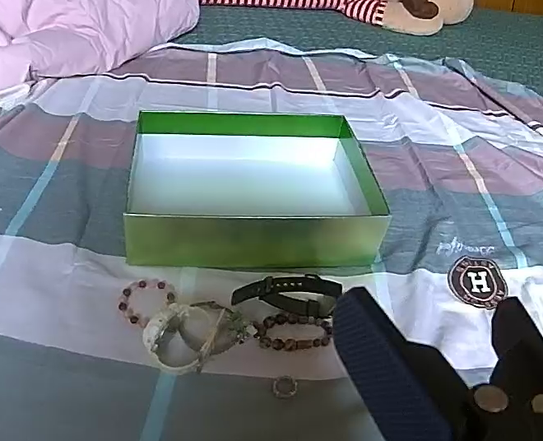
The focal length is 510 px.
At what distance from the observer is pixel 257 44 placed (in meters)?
0.97

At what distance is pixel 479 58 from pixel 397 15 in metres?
0.23

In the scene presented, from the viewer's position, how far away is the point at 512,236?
2.078 feet

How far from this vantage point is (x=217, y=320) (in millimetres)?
485

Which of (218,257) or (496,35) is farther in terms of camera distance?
(496,35)

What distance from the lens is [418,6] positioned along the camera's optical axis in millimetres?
1179

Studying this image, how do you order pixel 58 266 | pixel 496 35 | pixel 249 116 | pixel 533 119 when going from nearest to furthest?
pixel 58 266 < pixel 249 116 < pixel 533 119 < pixel 496 35

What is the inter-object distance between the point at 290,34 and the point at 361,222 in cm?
70.9

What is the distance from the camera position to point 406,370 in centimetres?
9.8

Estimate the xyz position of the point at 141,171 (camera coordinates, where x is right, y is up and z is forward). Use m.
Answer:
(-0.168, 0.063, 0.640)

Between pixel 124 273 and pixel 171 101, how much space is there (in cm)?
38.4

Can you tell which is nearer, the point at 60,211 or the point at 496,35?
the point at 60,211

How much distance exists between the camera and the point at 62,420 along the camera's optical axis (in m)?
0.37

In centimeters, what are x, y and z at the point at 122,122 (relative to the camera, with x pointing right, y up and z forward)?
(-22.2, 14.8, 73.0)

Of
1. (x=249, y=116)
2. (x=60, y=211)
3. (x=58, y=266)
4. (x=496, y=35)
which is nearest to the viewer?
(x=58, y=266)

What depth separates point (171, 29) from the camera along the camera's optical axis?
0.94 meters

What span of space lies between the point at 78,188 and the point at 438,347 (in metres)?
0.46

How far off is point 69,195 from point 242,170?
22.9 centimetres

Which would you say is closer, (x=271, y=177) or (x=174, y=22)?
(x=271, y=177)

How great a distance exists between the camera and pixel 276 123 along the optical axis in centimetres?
66.0

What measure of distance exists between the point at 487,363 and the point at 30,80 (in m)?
0.76

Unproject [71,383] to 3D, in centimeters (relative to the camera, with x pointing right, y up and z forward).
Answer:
(-16.4, -14.7, 40.0)

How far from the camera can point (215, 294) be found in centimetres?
50.8
